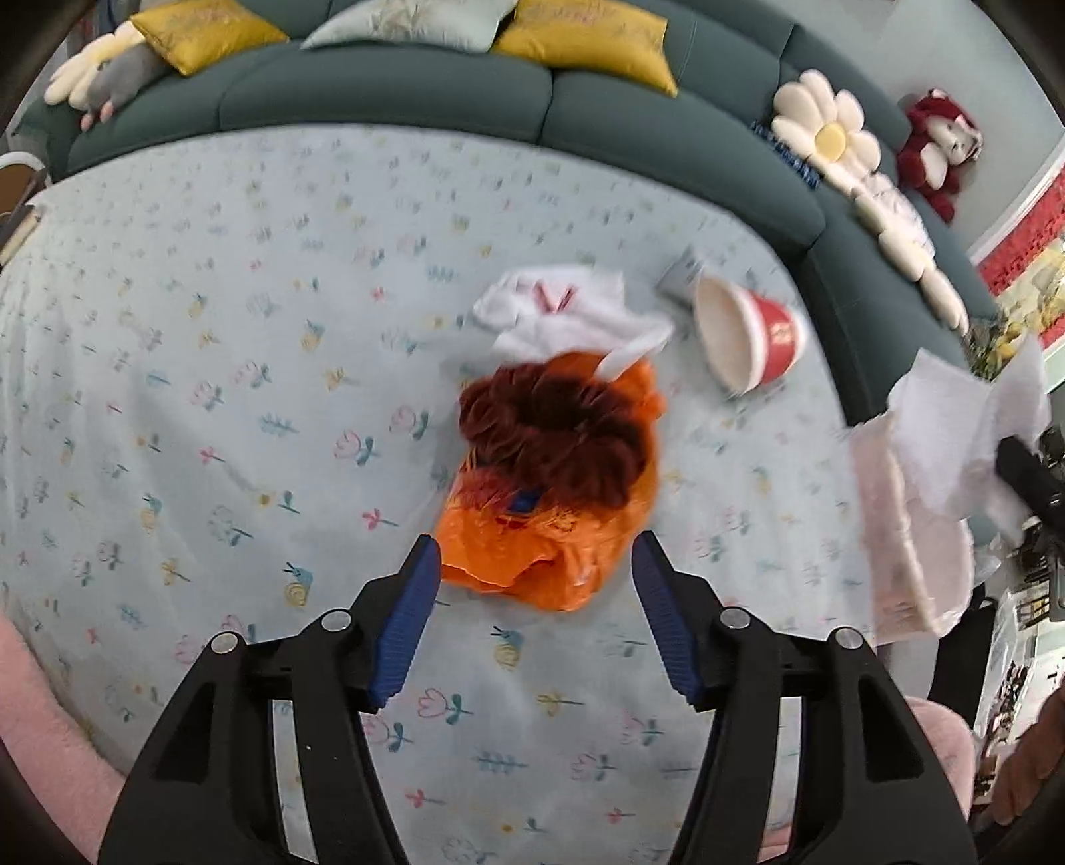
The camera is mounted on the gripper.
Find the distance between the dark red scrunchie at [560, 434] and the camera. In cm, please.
Estimated at 17.8 centimetres.
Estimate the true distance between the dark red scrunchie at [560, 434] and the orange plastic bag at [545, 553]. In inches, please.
Just about 2.0 inches.
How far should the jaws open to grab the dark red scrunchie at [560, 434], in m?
roughly 0.054 metres
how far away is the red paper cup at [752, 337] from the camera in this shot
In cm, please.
About 23.2 centimetres from the camera.
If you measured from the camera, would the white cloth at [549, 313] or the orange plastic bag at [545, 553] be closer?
Looks like the orange plastic bag.
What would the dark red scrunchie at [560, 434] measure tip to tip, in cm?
It measures roughly 9.1 centimetres.
